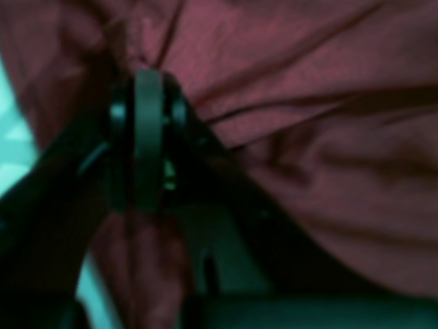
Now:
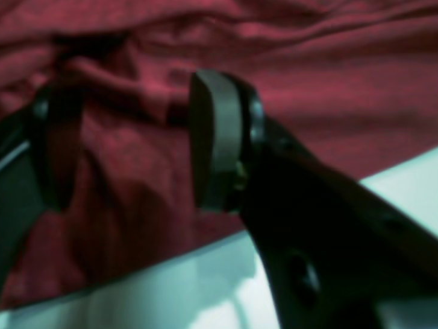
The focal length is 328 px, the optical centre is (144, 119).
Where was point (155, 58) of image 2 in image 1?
[322, 175]
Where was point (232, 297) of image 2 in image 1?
out of view
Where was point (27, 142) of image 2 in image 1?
on the gripper
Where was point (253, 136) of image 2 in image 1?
on the gripper
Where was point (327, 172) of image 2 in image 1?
on the gripper
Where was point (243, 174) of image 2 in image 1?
on the gripper
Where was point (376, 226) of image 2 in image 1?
on the gripper
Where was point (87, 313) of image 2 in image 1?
out of view
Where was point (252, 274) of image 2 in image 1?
out of view
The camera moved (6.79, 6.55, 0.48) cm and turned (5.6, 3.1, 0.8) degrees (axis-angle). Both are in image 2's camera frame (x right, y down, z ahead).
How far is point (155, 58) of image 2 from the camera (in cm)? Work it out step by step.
Match in image 1: (322, 175)
Lens distortion: small
Without the rotation = (322, 175) rotated by (-5.6, -3.1, -0.8) degrees = (304, 204)
Parallax in x = 304 - 155 = 149 px
Pixels from centre = 304 - 144 = 160 px
Depth = (focal length * move right - pixels from centre * move ahead) / parallax = (328 * 6.79 - 160 * 0.48) / 149 = (2227.12 - 76.8) / 149 = 2150.32 / 149 = 14.4 cm
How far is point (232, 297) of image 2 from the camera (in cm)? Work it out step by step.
Match in image 1: out of view, so can't triangulate
Depth by eye ≈ 13.0 cm
